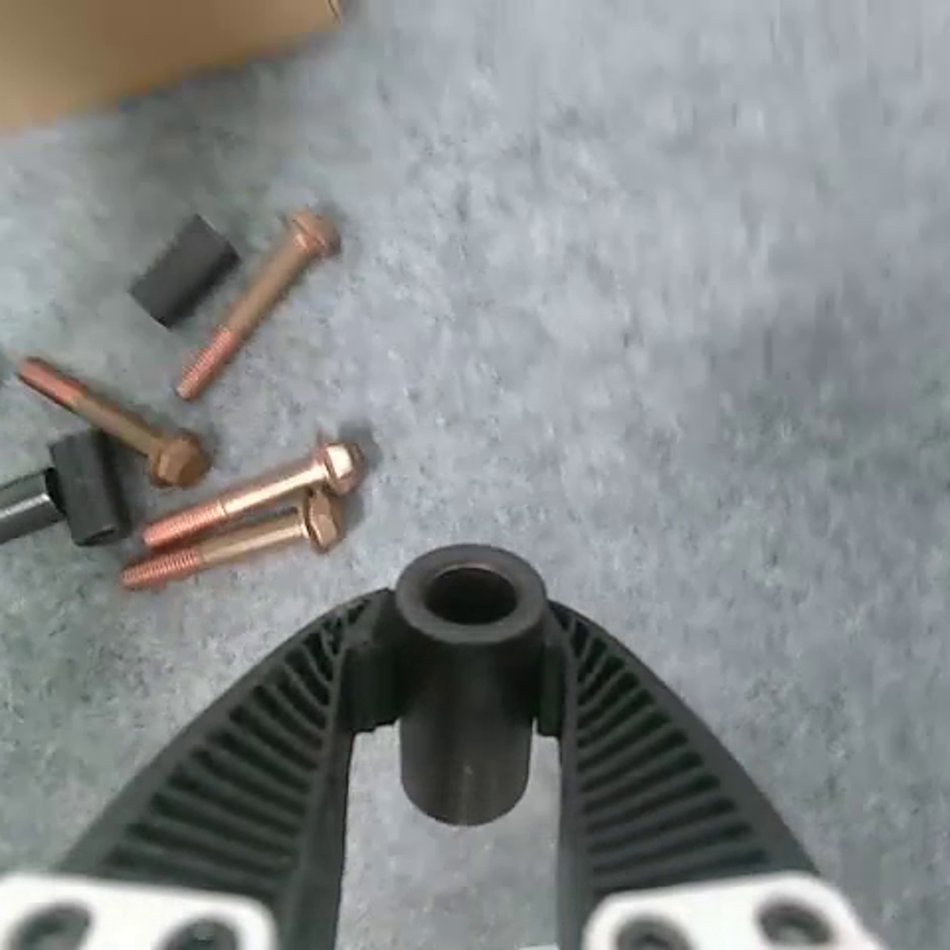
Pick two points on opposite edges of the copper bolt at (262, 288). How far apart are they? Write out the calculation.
Physical size ≈ 6.6 cm
Edges: (189, 366), (328, 220)
Size in the image = √((328 − 189)² + (366 − 220)²) = 202 px
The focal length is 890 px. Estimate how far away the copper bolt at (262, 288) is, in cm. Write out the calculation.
Distance from the camera = focal length × physical size ÷ size in the image = 890 × 6.6 ÷ 202 = 29.1 cm
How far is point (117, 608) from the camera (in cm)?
29.1
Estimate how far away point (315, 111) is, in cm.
30.7
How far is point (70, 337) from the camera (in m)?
0.31
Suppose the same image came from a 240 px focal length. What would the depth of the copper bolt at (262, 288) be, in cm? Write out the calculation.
Distance from the camera = focal length × physical size ÷ size in the image = 240 × 6.6 ÷ 202 = 7.8 cm
